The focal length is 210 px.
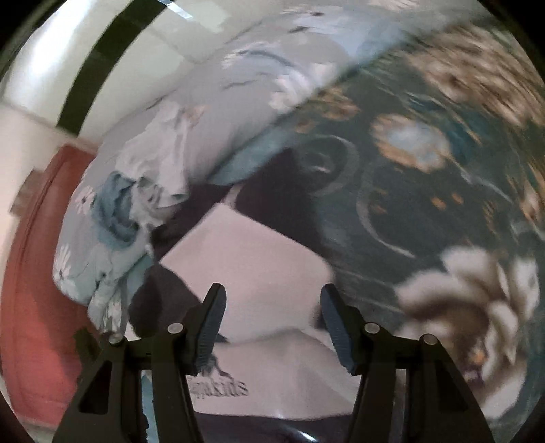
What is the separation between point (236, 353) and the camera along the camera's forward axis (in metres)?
0.186

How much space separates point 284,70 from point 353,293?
1.064 ft

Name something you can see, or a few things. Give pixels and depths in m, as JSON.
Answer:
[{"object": "floral bedspread", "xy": [443, 170], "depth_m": 0.131}, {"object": "floral blanket", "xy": [426, 153], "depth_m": 0.144}]

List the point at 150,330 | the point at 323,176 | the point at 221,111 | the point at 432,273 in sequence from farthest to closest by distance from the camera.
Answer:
the point at 221,111 > the point at 150,330 > the point at 323,176 > the point at 432,273

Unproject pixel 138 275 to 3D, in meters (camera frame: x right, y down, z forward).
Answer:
(-0.337, 0.109, 0.456)

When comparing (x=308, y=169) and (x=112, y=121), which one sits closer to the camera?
(x=308, y=169)

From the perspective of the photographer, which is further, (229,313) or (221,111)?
(221,111)

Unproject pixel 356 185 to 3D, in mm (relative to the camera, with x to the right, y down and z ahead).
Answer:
(82, -45, 185)

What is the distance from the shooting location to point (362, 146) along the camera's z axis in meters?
0.192

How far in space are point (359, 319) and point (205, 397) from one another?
220mm

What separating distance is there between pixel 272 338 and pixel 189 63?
160.1cm

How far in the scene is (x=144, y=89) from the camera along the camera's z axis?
3.450 feet

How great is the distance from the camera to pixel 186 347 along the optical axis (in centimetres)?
6.8

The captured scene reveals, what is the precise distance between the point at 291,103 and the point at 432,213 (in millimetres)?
242

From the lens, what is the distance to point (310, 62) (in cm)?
23.0

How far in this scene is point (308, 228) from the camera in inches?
8.04

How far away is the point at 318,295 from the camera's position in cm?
14.9

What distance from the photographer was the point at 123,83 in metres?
0.947
